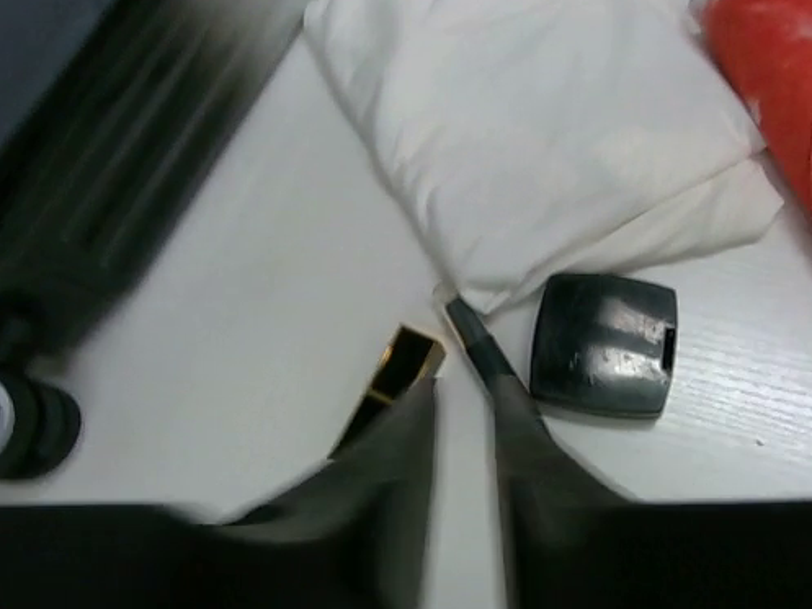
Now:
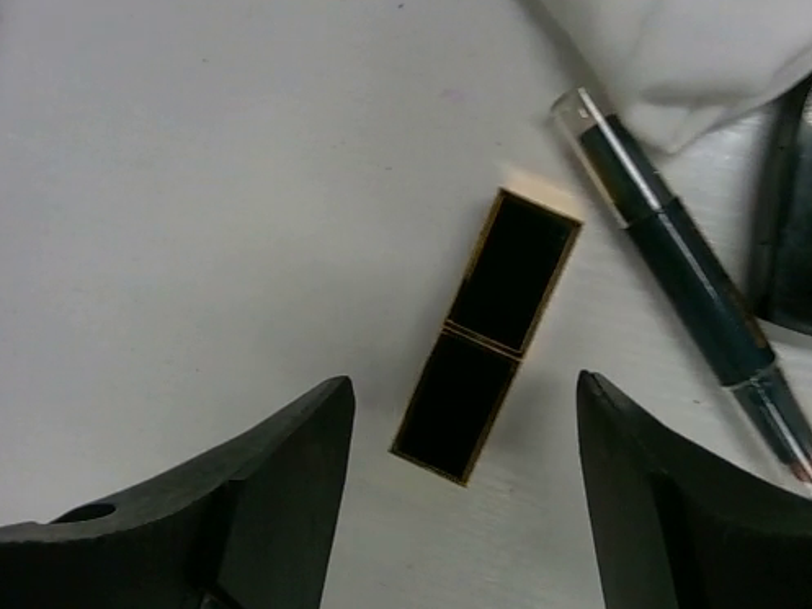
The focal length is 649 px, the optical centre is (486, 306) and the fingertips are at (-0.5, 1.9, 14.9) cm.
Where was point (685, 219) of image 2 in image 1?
[494, 345]
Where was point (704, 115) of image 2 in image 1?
[501, 296]
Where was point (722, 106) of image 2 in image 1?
[509, 292]
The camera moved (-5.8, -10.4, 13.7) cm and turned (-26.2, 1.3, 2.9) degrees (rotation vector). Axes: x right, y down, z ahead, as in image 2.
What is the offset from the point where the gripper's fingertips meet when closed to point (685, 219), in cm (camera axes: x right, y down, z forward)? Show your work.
Match in image 1: (494, 345)
Lens distortion: small
Corrected for the turn = (494, 345) rotated by (26.2, -1.3, -2.9) degrees = (473, 34)
Parallax in x = 473 - 685 = -212 px
Pixels from centre = 473 - 486 = -13 px
Depth = (focal length * move right - pixels from centre * move ahead) / parallax = (649 * (-5.8) - (-13) * 13.7) / (-212) = (-3764.2 - (-178.1)) / (-212) = -3586.1 / (-212) = 16.9 cm
Right of the camera = (x - centre x) * depth / focal length = (685 - 486) * 16.9 / 649 = 5.2 cm
Down from the camera = (y - centre y) * depth / focal length = (219 - 306) * 16.9 / 649 = -2.3 cm
Offset = (right, down, depth) - fingertips = (5.2, -2.3, 16.9) - (-0.5, 1.9, 14.9) = (5.7, -4.2, 2.0) cm
Between the fingers? no
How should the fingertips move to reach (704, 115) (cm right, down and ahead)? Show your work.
Match in image 1: (501, 296)
Lens distortion: small
Corrected for the turn = (501, 296) rotated by (26.2, -1.3, -2.9) degrees = (478, -26)
Parallax in x = 478 - 704 = -226 px
Pixels from centre = 478 - 486 = -8 px
Depth = (focal length * move right - pixels from centre * move ahead) / parallax = (649 * (-5.8) - (-8) * 13.7) / (-226) = (-3764.2 - (-109.6)) / (-226) = -3654.6 / (-226) = 16.2 cm
Right of the camera = (x - centre x) * depth / focal length = (704 - 486) * 16.2 / 649 = 5.4 cm
Down from the camera = (y - centre y) * depth / focal length = (115 - 306) * 16.2 / 649 = -4.8 cm
Offset = (right, down, depth) - fingertips = (5.4, -4.8, 16.2) - (-0.5, 1.9, 14.9) = (5.9, -6.7, 1.3) cm
Between the fingers? no
